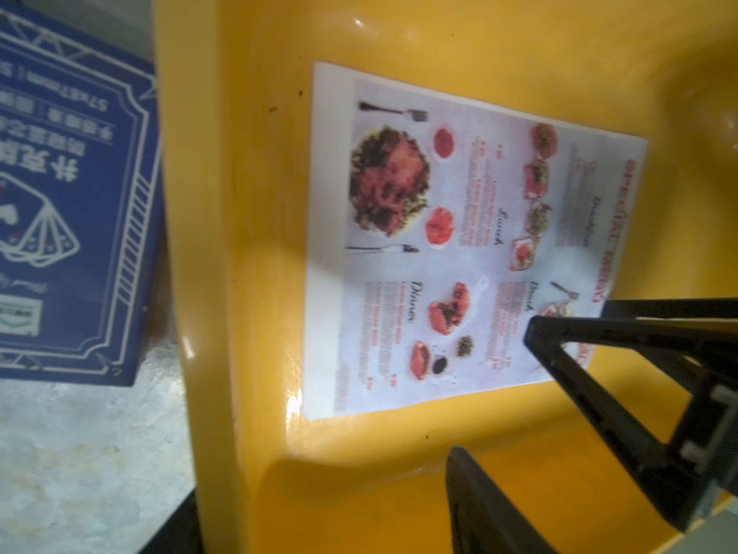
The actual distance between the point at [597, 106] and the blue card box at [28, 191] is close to 23.3 cm.
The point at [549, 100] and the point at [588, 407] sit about 13.2 cm from each other.
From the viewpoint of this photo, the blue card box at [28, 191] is 7.4 cm away.
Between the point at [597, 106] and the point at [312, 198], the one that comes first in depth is the point at [312, 198].
